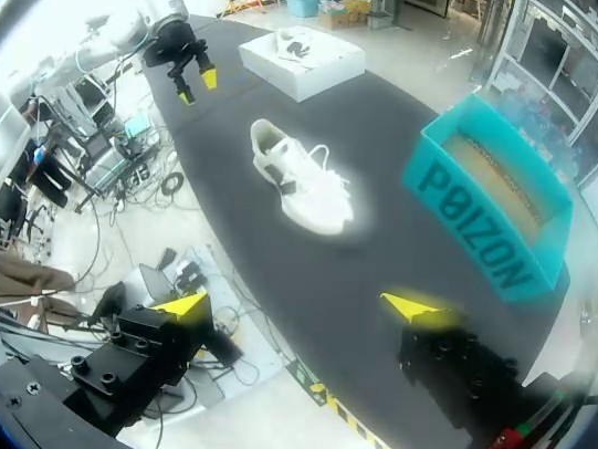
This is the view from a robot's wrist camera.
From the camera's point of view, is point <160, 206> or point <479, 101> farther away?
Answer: point <160, 206>
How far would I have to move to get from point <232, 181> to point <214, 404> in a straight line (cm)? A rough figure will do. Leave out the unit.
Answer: 96
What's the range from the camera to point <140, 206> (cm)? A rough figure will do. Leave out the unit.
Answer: 149
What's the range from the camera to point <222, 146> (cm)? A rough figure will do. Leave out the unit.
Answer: 59
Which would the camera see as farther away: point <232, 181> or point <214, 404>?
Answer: point <214, 404>
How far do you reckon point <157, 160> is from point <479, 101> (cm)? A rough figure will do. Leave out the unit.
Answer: 208
